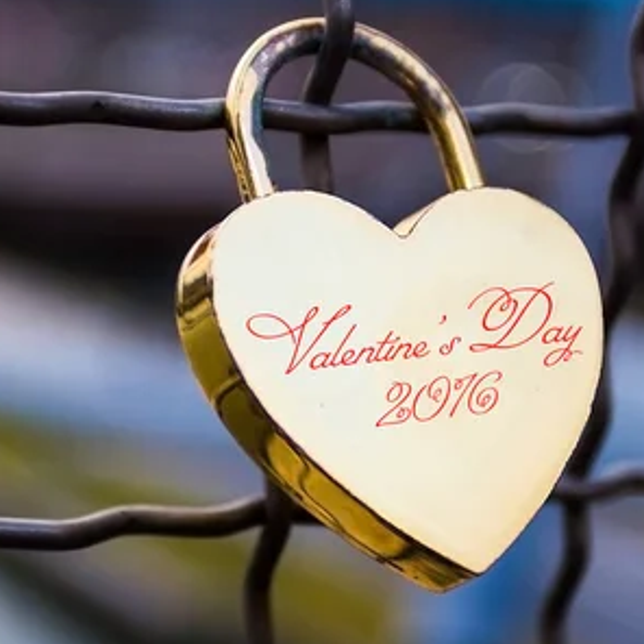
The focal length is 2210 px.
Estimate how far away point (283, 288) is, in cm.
24.8
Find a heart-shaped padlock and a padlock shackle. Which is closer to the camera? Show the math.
Heart-shaped padlock: pixel (394, 338), depth ≈ 25.4 cm
Padlock shackle: pixel (362, 53), depth ≈ 28.3 cm
Depths: 25.4 < 28.3
Answer: heart-shaped padlock
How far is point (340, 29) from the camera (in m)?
0.278
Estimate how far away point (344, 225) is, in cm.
25.2
